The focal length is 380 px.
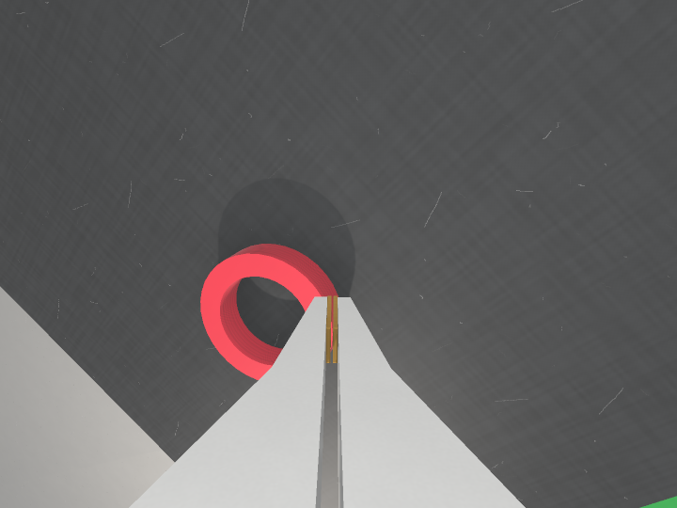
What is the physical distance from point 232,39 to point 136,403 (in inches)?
14.56

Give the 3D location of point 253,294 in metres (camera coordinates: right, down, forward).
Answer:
(-0.070, 0.034, 0.315)

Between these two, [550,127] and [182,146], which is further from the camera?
[182,146]

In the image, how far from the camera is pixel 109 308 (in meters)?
0.372

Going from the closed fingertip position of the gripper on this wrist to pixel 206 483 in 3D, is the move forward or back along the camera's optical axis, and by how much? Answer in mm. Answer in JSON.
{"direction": "back", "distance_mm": 91}

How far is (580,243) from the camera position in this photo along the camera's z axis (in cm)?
22.9

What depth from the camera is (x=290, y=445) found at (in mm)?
64

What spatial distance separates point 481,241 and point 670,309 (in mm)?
114

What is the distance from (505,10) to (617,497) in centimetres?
33.4

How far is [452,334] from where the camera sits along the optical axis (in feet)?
0.896

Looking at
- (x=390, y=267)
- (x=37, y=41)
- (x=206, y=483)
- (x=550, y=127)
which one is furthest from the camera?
(x=37, y=41)

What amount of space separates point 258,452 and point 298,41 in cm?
24.3

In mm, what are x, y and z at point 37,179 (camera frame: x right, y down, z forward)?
(-273, -68, 345)

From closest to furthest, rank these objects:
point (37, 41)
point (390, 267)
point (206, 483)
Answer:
1. point (206, 483)
2. point (390, 267)
3. point (37, 41)

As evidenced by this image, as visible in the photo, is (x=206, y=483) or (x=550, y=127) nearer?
(x=206, y=483)

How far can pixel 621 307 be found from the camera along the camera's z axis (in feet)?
0.767

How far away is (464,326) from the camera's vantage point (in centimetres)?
26.8

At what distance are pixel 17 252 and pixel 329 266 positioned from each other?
0.335 m

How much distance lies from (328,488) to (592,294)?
0.946 ft

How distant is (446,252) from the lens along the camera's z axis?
25.5 cm

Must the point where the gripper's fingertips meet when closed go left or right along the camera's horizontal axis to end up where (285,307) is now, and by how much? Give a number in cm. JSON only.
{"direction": "left", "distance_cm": 4.1}

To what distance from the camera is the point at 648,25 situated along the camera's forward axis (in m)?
0.188

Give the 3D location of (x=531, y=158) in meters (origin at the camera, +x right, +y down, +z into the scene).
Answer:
(0.113, -0.056, 0.222)

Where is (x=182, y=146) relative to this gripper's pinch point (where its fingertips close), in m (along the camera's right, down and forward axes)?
(-0.116, -0.104, 0.143)

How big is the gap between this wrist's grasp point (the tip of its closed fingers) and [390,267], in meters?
0.131

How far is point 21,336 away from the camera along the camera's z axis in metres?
1.633

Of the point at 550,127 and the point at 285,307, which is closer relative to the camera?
the point at 550,127
